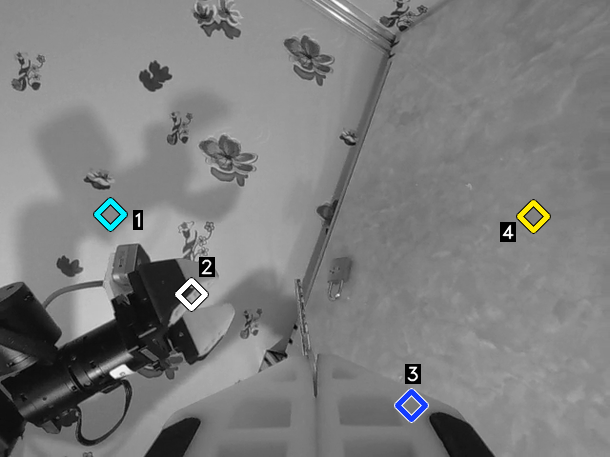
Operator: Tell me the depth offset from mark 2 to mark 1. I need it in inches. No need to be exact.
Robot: 13 inches.
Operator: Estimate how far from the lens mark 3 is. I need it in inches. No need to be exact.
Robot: 3 inches.
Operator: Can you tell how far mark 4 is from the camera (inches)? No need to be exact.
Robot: 14 inches.
